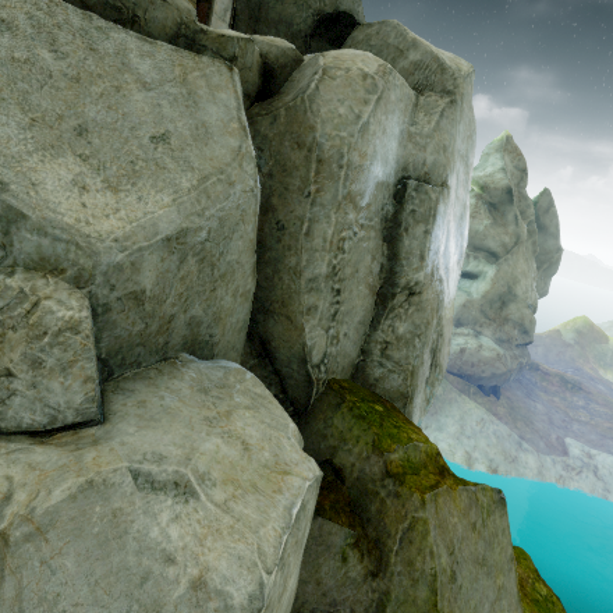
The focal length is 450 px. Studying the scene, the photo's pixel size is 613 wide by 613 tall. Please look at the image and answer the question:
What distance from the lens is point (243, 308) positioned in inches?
295

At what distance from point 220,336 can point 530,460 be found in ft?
146

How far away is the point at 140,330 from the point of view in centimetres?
548

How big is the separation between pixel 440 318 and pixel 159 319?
826 centimetres

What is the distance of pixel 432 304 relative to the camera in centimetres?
1099

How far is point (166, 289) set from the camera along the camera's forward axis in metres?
5.62

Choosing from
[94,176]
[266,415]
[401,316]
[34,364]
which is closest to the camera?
[34,364]

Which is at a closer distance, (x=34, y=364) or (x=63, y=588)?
(x=63, y=588)

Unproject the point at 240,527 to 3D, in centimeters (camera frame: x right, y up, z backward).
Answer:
(-58, -194, -418)

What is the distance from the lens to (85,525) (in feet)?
12.8

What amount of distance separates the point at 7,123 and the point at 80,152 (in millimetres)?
725

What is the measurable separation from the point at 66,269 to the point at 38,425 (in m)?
1.52

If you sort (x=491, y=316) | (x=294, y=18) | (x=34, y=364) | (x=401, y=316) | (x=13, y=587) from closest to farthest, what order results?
(x=13, y=587) → (x=34, y=364) → (x=401, y=316) → (x=294, y=18) → (x=491, y=316)

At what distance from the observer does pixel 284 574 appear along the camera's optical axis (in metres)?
4.46

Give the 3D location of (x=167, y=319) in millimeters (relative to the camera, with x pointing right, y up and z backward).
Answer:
(-1791, -141, -5854)

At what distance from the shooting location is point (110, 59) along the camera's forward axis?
5.49 meters

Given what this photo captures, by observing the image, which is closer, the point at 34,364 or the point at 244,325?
the point at 34,364

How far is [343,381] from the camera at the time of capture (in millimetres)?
9702

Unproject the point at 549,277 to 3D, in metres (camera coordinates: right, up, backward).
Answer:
(35.49, 4.44, -64.21)

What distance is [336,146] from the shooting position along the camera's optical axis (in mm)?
7520

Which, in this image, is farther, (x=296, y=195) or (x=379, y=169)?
(x=379, y=169)

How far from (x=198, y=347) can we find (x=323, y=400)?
11.1 feet

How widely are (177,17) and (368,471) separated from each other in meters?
8.15
